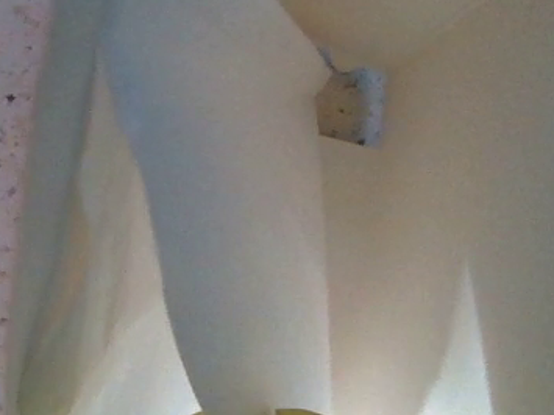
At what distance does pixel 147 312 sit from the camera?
154mm

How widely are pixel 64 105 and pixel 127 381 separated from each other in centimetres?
7.2

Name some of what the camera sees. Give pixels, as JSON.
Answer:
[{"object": "white holder", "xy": [526, 144]}, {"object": "white paper coffee filter", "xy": [214, 237]}]

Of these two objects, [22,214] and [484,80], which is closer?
[22,214]

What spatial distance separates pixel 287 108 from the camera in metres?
0.162

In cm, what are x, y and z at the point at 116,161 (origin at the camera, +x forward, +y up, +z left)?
(15.0, 1.1, 4.0)

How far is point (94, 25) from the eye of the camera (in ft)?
0.506

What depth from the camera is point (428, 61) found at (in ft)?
0.584

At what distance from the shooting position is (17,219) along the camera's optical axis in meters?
0.148

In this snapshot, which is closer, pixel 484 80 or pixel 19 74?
pixel 19 74

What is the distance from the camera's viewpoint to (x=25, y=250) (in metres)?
0.148

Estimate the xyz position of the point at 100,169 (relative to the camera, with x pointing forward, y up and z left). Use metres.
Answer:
(0.151, 0.010, 0.044)

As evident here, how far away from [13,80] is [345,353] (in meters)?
0.113

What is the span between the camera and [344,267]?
170 mm

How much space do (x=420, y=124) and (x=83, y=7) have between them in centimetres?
9.7

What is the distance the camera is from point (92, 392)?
15.2cm

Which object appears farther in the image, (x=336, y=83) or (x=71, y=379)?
(x=336, y=83)
